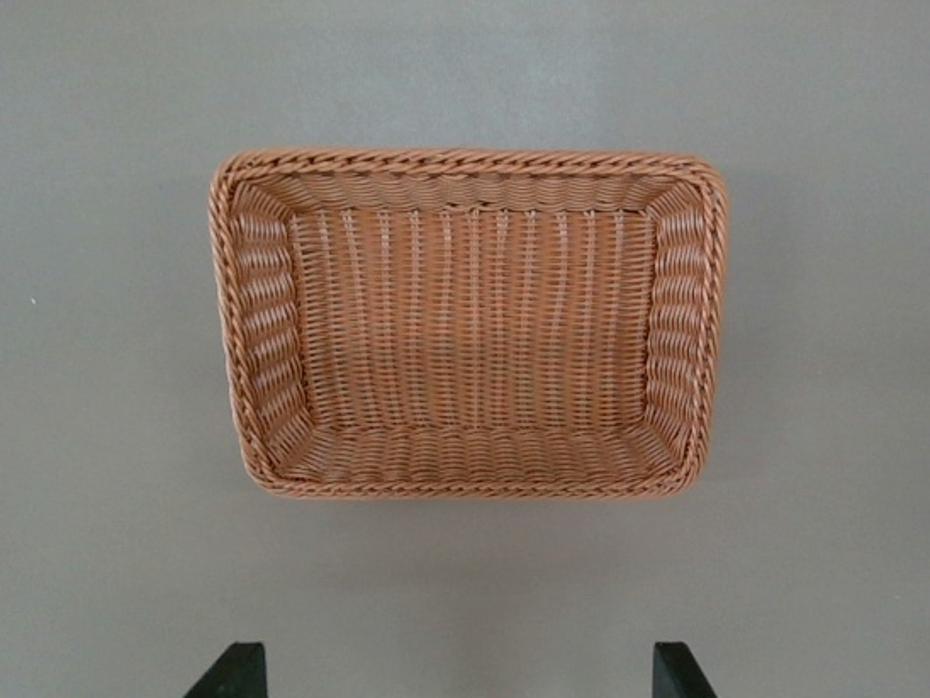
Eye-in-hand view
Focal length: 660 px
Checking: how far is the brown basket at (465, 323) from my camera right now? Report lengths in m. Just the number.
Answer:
0.511
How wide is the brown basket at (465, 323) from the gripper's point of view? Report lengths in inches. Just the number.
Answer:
9.4
